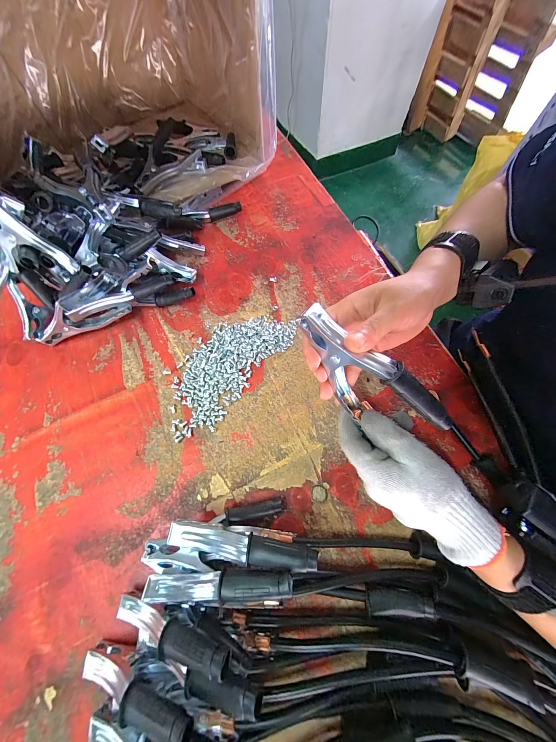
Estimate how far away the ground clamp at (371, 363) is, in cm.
22.0
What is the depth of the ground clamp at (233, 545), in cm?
25.9
